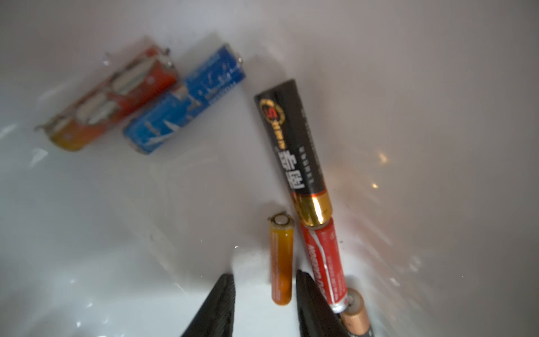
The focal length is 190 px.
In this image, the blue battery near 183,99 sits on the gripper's left.
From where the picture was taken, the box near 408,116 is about 0.074 metres away.
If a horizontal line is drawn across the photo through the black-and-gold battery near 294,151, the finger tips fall below it.
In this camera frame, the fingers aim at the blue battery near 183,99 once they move up.
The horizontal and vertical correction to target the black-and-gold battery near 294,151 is 0.010 metres right and 0.065 metres up.
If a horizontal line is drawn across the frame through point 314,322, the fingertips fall above it.
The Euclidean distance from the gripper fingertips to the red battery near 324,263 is 0.031 metres.
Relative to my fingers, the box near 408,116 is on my right.
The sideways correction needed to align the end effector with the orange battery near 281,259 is 0.007 metres right.
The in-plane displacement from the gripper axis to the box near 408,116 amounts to 0.055 metres right and 0.074 metres up.
